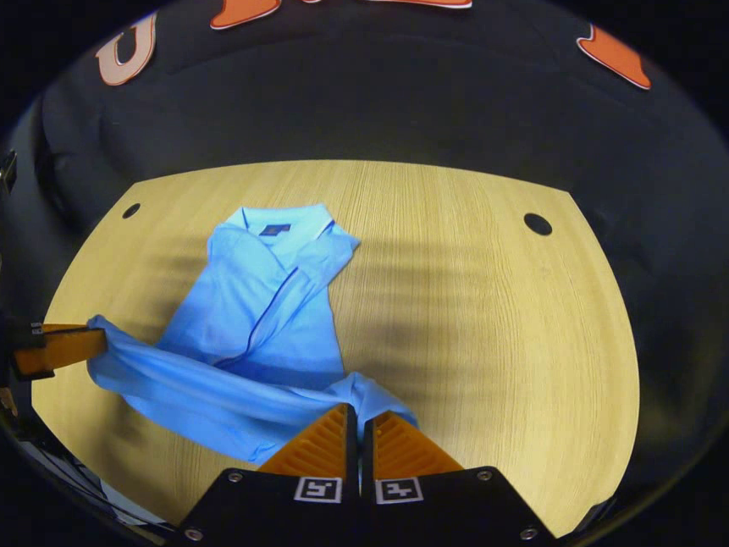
1. Quick one: the round-cornered table near (x=491, y=333) or the spot at (x=347, y=443), which is farther out from the camera?
The round-cornered table near (x=491, y=333)
2. Estimate the distance between the camera and the spot at (x=503, y=106). In cm, please.
31.4cm
3. How far away does the shirt near (x=255, y=317) sit from the point where this was shot? In cm, please.
26.8cm
4. Which of the two, the spot at (x=570, y=226) or the spot at (x=538, y=369), is further from the camera?
The spot at (x=570, y=226)
5. Which lies at the greater depth: the spot at (x=457, y=102) or the spot at (x=506, y=451)?
The spot at (x=457, y=102)
6. How far away from the viewer does the spot at (x=266, y=131) sit? In cm, please.
42.4cm
